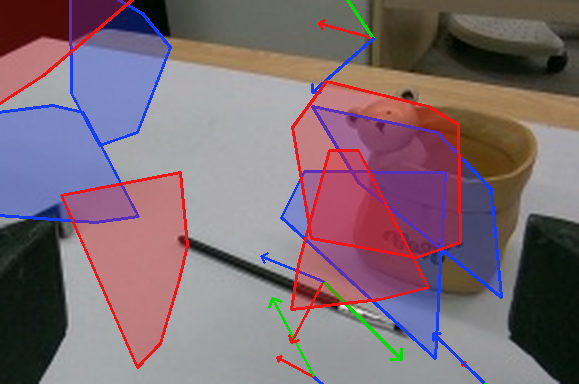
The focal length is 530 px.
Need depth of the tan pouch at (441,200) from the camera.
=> About 0.244 metres
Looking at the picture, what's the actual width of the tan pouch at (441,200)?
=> About 0.074 metres
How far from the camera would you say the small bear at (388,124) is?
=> About 0.240 metres
